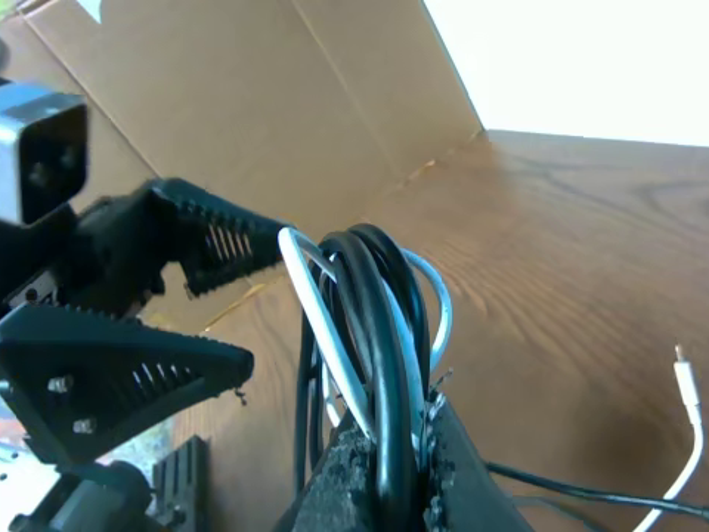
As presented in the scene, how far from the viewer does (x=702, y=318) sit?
387mm

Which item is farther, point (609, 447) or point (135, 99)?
point (135, 99)

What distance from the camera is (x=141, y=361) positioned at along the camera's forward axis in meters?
0.177

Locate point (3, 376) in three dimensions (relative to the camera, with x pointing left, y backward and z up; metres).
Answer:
(0.118, -0.170, -0.037)

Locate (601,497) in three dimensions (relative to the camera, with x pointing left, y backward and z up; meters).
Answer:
(-0.175, -0.325, -0.164)

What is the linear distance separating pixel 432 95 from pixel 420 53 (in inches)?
3.32

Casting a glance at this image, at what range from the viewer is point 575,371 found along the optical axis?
42.0 cm

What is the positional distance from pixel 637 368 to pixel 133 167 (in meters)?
0.841

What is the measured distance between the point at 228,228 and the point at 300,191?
73.2 centimetres

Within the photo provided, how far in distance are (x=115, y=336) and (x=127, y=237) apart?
7.6 cm

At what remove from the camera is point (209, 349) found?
178 mm

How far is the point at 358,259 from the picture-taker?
0.099 m

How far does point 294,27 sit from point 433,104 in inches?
12.33

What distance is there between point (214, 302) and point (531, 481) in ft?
2.500

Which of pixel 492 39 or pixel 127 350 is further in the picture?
pixel 492 39

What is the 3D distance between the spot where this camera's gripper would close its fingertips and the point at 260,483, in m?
0.508

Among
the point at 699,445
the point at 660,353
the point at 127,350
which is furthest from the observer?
the point at 660,353

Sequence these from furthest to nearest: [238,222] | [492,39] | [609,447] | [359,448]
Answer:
[492,39] > [609,447] > [238,222] > [359,448]

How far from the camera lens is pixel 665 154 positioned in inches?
23.40

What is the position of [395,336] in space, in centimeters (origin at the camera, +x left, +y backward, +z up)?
(-0.7, -8.7, -1.3)

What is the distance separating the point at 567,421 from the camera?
1.268 feet

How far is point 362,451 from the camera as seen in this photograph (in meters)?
0.073

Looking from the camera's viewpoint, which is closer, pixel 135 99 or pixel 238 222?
pixel 238 222

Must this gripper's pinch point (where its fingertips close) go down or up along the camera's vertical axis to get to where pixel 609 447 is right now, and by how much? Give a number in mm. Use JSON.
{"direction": "down", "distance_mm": 104}

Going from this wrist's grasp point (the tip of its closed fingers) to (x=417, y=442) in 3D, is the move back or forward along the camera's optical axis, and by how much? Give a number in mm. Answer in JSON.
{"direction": "back", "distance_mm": 18}

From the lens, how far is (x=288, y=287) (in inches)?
36.66

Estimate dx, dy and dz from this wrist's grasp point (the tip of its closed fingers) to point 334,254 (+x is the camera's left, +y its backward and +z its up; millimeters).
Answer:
(11, -12, 37)
